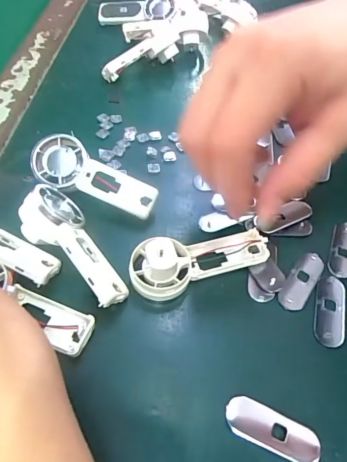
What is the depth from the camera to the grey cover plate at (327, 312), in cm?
24.3
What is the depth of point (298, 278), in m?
0.25
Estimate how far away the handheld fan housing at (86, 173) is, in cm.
27.5
